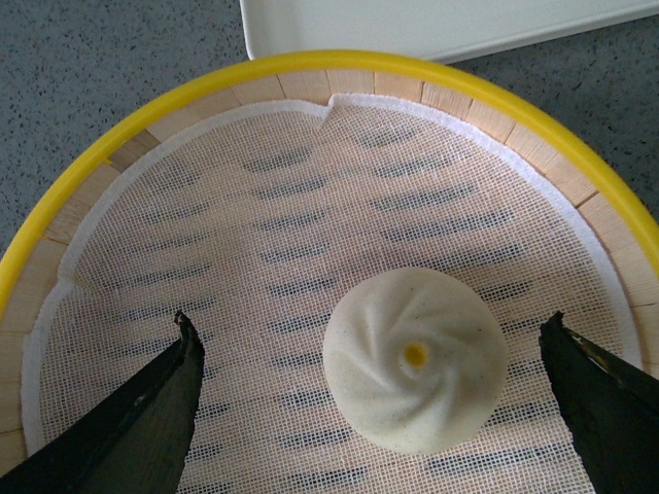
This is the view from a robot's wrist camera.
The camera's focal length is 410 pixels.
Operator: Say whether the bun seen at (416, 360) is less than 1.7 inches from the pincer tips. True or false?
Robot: true
